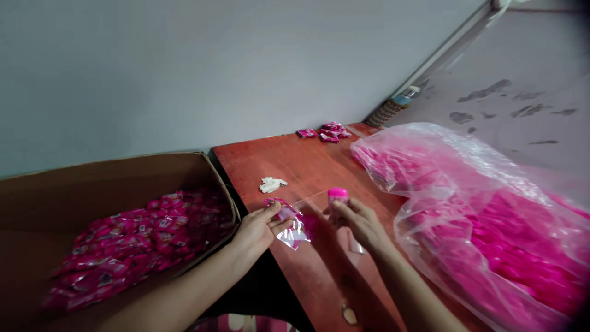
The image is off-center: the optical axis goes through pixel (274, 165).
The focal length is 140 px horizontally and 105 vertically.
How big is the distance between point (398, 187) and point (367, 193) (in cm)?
9.0

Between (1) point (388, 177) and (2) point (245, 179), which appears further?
(1) point (388, 177)

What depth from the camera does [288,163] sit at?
462 millimetres

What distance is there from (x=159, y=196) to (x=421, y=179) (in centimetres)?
93.8

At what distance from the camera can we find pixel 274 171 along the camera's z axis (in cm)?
43.2

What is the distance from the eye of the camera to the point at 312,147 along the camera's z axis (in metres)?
0.546

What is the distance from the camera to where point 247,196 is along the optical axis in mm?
360

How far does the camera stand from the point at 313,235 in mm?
315

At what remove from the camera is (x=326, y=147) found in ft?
1.845

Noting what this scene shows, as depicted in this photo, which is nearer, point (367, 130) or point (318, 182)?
point (318, 182)

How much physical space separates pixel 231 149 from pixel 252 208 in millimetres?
259

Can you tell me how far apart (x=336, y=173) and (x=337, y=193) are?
189 mm

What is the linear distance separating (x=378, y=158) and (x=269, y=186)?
38.8cm

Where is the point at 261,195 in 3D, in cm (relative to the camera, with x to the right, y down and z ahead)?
(-3.3, 10.3, 36.6)

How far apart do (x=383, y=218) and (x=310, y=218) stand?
0.703 feet

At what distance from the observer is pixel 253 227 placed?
242 mm

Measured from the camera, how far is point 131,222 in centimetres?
54.1

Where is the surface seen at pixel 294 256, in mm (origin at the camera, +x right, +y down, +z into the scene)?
(39, 240, 284)

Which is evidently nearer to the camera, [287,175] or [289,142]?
[287,175]

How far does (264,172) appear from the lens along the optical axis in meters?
0.424

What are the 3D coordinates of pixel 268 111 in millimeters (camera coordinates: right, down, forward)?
(-42, -557, 1118)
